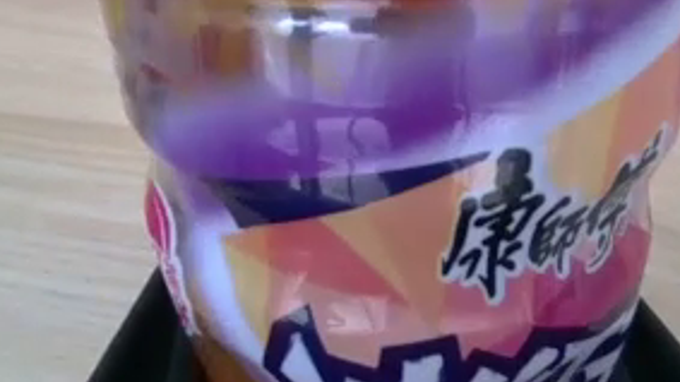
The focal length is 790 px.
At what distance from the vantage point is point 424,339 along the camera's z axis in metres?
0.075

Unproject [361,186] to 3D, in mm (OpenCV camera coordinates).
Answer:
(2, 0, 68)

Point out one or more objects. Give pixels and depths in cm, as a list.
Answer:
- tea bottle (424,210): 6.9 cm

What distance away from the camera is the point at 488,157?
0.217 feet

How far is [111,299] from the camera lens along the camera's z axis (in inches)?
10.44

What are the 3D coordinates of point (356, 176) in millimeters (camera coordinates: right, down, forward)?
(1, -1, 67)

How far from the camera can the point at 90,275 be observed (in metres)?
0.274

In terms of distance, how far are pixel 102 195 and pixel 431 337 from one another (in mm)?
252

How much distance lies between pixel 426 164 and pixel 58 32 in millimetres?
371

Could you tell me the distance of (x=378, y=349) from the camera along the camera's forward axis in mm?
75

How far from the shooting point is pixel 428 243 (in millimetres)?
70

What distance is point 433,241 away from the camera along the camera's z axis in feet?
0.230

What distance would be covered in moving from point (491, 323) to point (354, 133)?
0.024 meters

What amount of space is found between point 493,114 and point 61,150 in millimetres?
292

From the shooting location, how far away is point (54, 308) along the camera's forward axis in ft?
0.859
